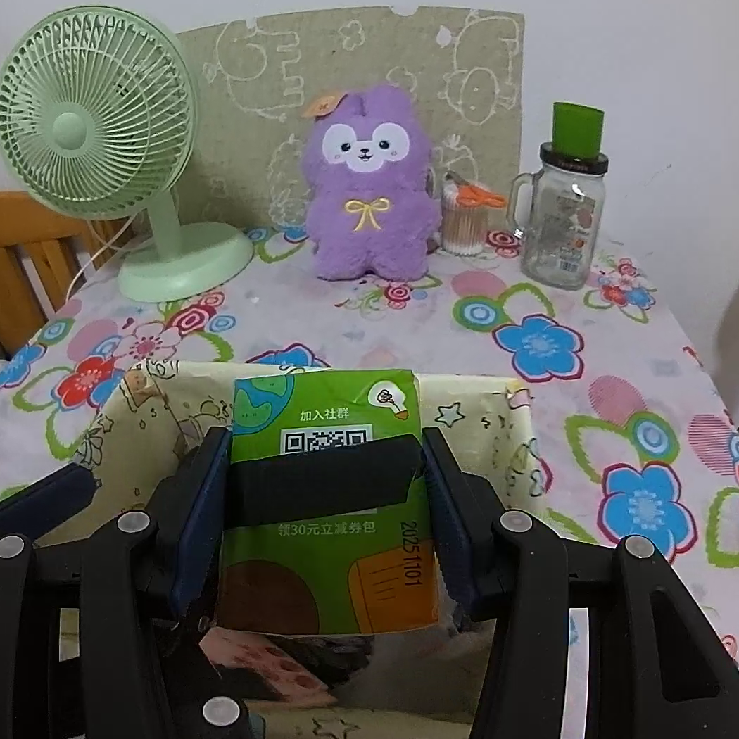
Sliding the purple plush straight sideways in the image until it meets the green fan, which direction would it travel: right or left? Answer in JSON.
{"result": "left"}
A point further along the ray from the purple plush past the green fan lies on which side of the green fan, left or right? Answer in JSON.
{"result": "left"}
